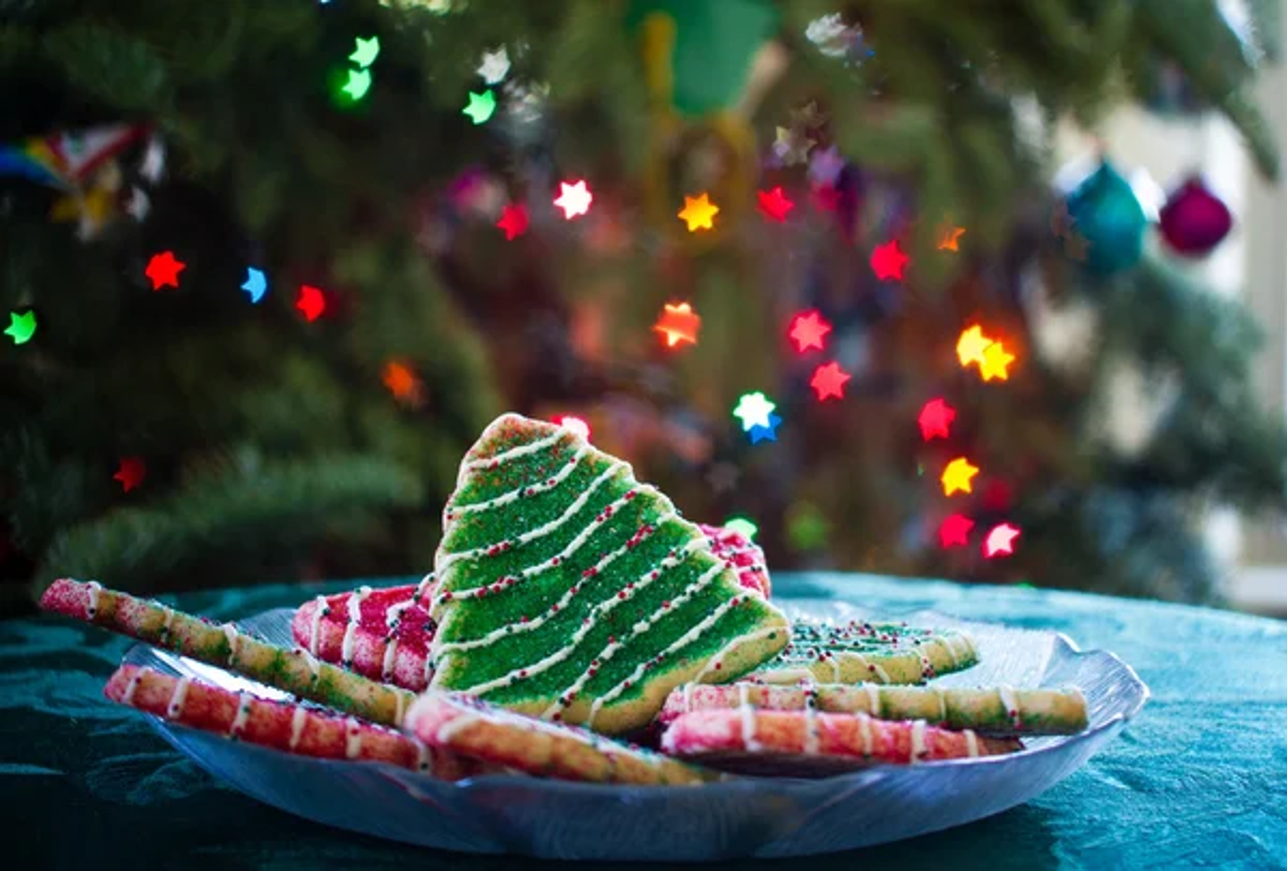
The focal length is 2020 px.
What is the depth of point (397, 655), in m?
0.639
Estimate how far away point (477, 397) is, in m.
1.134
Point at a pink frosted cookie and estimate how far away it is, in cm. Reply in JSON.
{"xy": [279, 721], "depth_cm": 52.6}
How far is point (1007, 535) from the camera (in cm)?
137.2
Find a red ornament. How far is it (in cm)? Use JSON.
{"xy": [1195, 219], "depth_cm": 131.5}
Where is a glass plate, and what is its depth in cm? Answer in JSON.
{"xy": [683, 807], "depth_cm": 49.3}
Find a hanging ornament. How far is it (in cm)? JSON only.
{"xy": [1107, 222], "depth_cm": 128.3}
